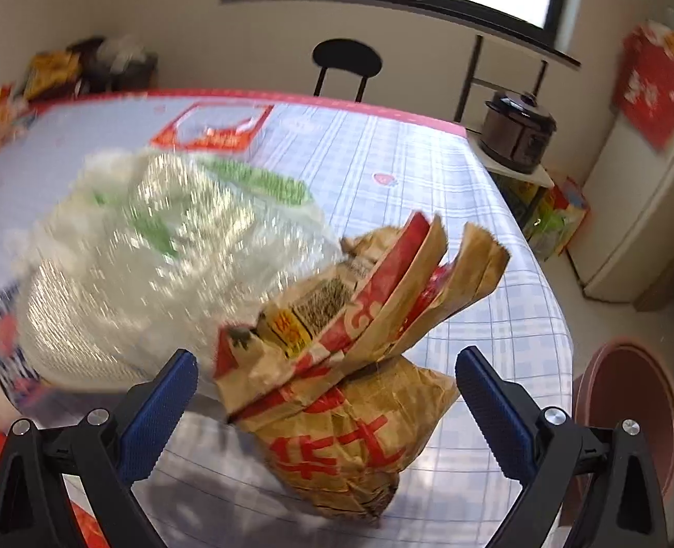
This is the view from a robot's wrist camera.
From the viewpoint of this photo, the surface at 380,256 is 4.9 inches away.
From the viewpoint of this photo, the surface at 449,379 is 5.7 inches away.
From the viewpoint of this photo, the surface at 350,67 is 33.7 inches away.
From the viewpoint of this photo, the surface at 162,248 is 5.2 inches away.
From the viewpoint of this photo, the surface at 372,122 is 18.5 inches away.
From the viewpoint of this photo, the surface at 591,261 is 47.2 inches away.
